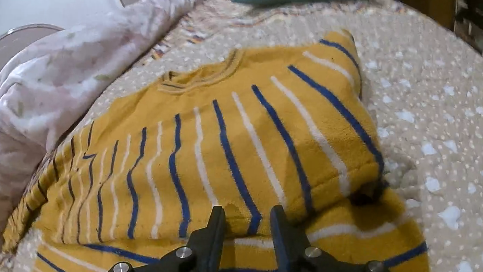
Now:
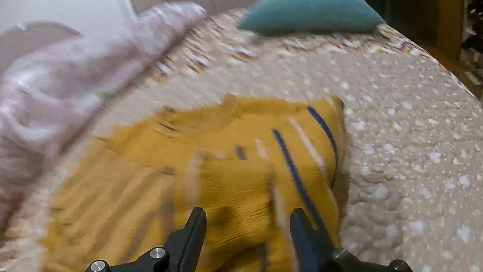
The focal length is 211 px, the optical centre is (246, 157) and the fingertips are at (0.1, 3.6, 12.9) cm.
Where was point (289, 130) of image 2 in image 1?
[306, 63]
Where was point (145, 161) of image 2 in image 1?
[149, 120]
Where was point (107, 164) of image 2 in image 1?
[106, 135]
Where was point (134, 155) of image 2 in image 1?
[137, 119]
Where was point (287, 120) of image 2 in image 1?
[302, 55]
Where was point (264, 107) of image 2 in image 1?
[272, 53]
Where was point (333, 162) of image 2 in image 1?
[358, 76]
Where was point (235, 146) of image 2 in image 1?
[250, 86]
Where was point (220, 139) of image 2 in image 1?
[231, 84]
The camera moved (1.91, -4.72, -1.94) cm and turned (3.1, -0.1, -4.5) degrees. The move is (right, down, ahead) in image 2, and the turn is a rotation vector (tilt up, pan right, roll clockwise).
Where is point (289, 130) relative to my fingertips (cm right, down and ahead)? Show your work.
Match in image 1: (306, 63)
Lens distortion: too large to triangulate
Estimated depth ≈ 19.4 cm
Right of the camera = (x - centre x) · depth / focal length = (289 - 246) · 19.4 / 211 = 4.0 cm
Down from the camera = (y - centre y) · depth / focal length = (130 - 157) · 19.4 / 211 = -2.5 cm
Offset = (right, down, depth) - fingertips = (4.0, -2.5, 19.4) - (0.1, 3.6, 12.9) = (3.9, -6.1, 6.5) cm
If I closed now, would that point be between the fingertips? no
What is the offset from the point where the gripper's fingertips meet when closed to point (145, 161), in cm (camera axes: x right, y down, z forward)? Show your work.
Match in image 1: (149, 120)
Lens distortion: too large to triangulate
Estimated depth ≈ 25.7 cm
Right of the camera ≈ -13.5 cm
Down from the camera ≈ 0.6 cm
Offset = (right, down, depth) - fingertips = (-13.5, 0.6, 25.7) - (0.1, 3.6, 12.9) = (-13.6, -3.0, 12.8) cm
If I closed now, would that point be between the fingertips? no
